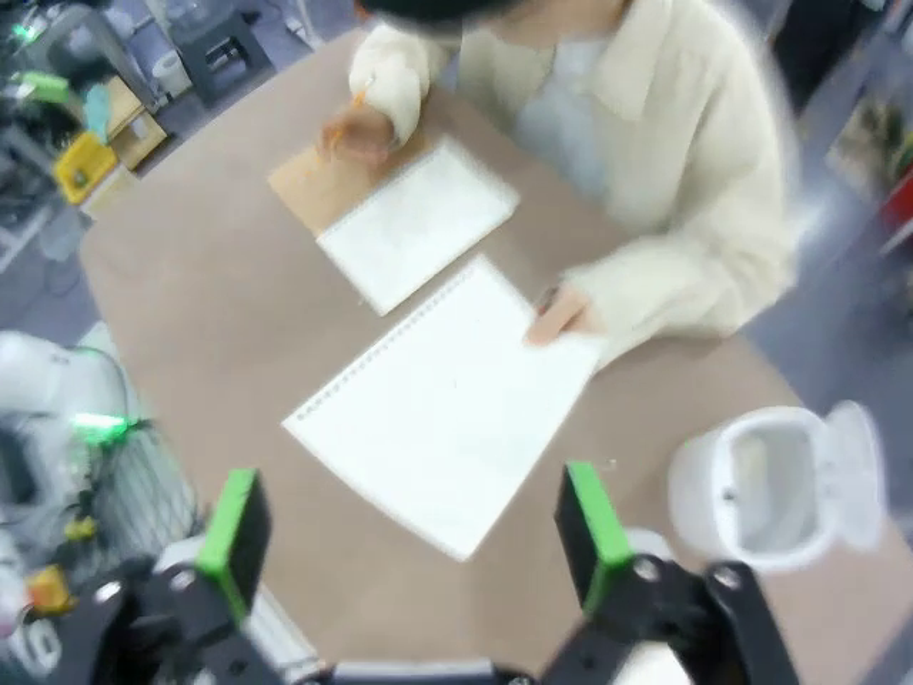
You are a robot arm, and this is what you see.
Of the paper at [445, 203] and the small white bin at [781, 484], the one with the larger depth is the paper.
